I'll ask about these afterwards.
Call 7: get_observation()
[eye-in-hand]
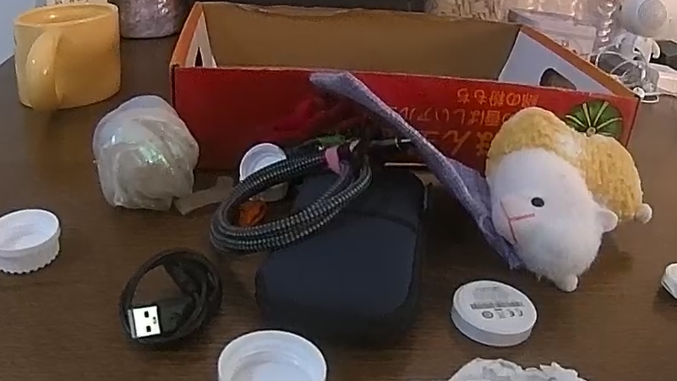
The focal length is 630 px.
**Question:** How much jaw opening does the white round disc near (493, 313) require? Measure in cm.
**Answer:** ~4.1 centimeters

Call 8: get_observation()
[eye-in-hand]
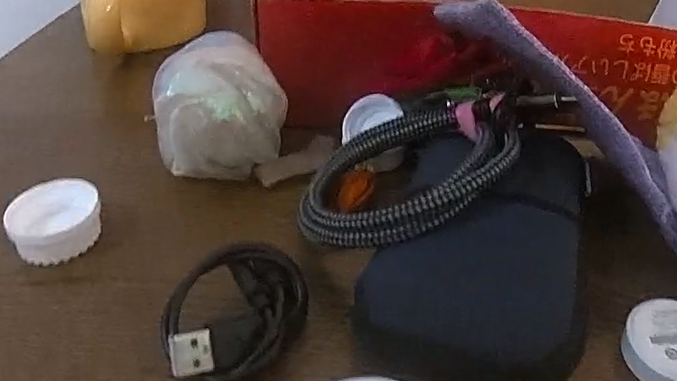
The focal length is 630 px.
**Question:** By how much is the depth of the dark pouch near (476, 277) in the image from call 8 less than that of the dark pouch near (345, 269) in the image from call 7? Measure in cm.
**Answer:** 9.0 centimeters

